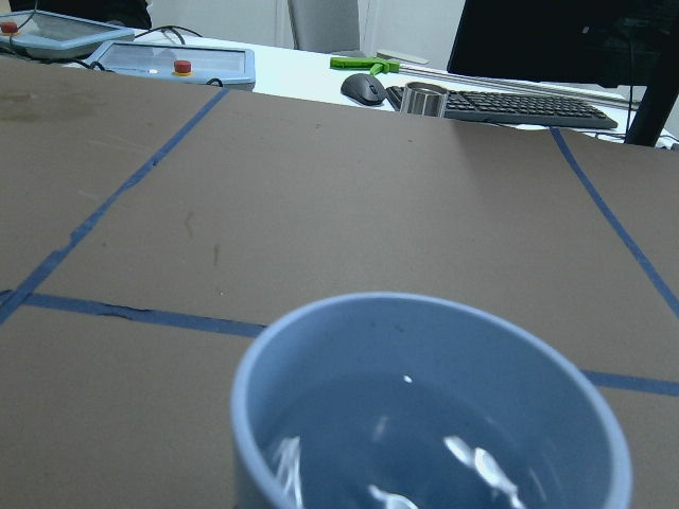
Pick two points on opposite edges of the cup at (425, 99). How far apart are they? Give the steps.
Real size ≈ 5.4 cm
Opposite edges: (403, 96), (445, 102)
Size in pixels = √((445 − 403)² + (102 − 96)²) = 42 px
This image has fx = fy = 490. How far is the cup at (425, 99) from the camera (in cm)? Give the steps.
Distance = focal length × real size / size in pixels = 490 × 5.4 / 42 = 63.0 cm
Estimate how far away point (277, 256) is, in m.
0.328
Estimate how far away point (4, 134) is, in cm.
43.5
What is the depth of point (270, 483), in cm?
13.7
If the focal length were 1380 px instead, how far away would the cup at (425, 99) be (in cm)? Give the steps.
Distance = focal length × real size / size in pixels = 1380 × 5.4 / 42 = 177.4 cm
